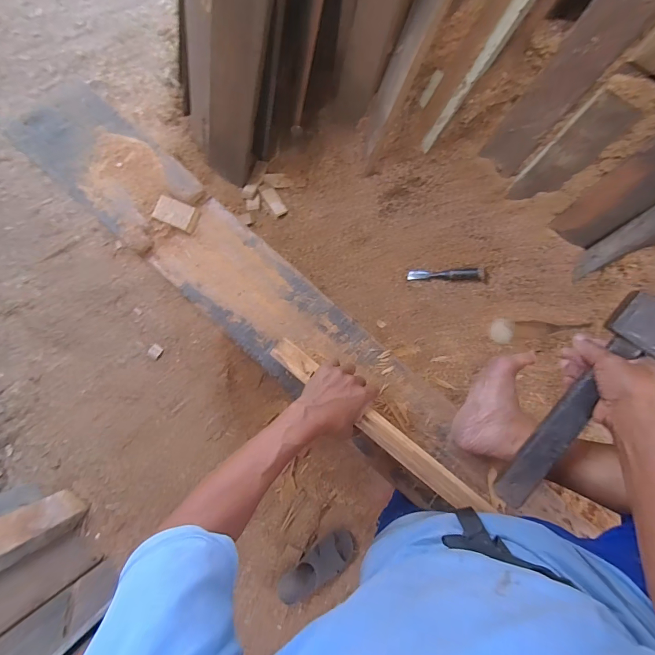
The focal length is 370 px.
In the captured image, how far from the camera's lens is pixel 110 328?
1411 mm

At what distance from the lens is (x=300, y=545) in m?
1.241

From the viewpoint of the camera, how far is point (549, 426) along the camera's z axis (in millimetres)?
497

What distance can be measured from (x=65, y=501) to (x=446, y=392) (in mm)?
1306

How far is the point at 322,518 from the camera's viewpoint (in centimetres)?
126.1

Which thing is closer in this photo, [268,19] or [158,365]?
[268,19]

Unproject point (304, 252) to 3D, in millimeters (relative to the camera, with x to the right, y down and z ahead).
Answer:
(-77, -253, 1245)

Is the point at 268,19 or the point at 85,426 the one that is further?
the point at 85,426

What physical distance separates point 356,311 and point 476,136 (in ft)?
1.899

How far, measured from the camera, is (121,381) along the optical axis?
1376 millimetres

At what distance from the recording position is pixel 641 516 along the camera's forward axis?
1.239 ft

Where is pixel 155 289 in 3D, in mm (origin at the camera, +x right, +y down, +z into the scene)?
(-678, -149, 1450)

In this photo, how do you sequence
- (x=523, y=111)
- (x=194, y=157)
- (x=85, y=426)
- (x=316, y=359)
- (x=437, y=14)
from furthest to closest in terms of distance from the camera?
(x=194, y=157)
(x=85, y=426)
(x=523, y=111)
(x=437, y=14)
(x=316, y=359)

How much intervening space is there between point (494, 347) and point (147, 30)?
1.932 metres

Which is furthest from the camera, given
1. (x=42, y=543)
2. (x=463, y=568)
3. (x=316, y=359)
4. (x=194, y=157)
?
(x=194, y=157)

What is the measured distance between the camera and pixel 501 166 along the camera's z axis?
97.3 cm

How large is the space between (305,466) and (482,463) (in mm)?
772

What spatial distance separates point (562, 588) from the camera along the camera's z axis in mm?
351

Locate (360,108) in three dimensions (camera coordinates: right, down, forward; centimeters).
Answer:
(9.8, -65.8, 110.7)

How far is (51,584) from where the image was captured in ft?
3.551

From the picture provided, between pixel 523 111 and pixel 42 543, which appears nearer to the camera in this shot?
pixel 523 111

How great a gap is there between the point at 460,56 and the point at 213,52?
0.705 m

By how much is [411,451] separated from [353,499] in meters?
0.822
